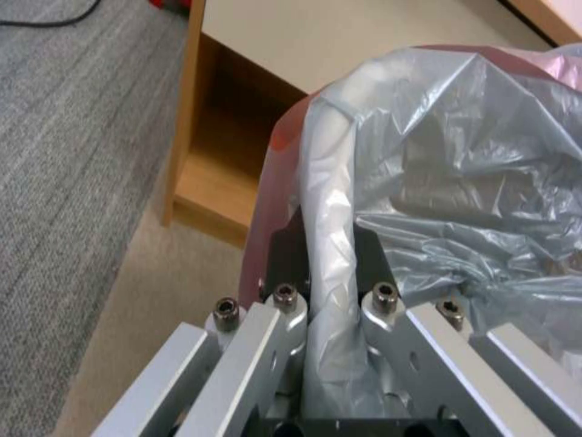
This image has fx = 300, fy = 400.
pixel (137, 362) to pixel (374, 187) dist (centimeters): 37.9
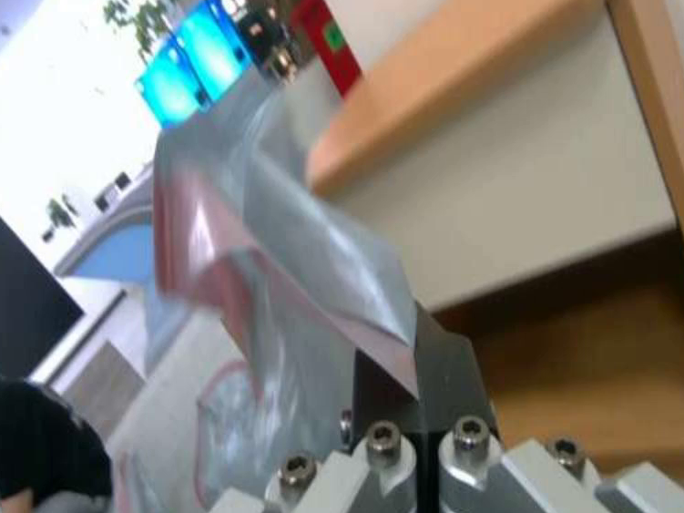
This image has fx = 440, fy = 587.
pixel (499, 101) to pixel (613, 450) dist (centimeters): 35.4
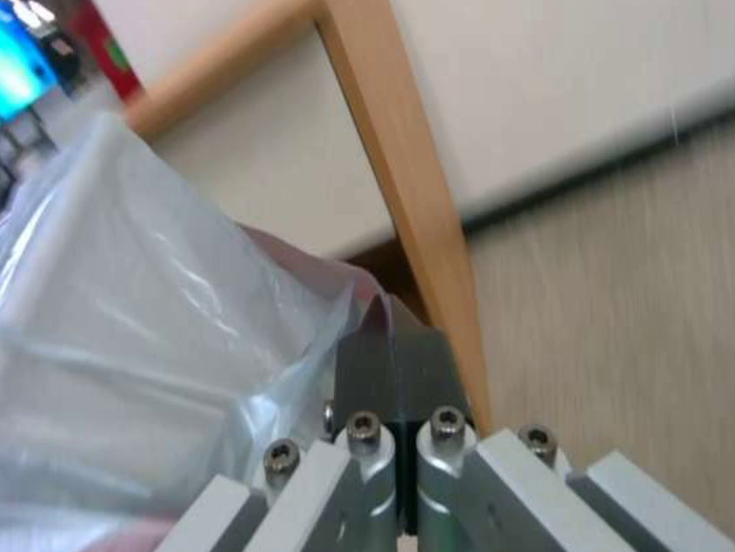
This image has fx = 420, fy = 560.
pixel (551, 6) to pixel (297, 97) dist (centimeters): 49.8
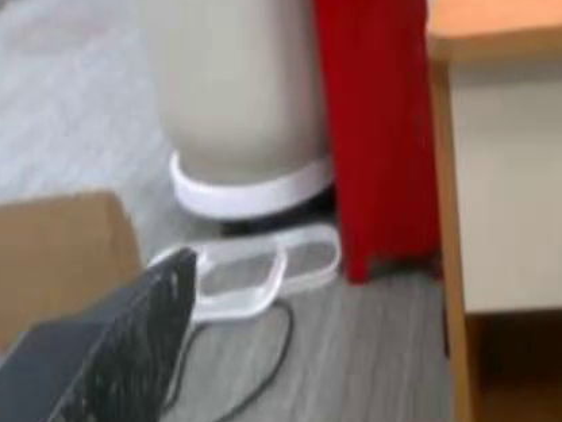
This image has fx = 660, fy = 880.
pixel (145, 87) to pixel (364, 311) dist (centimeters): 122.9
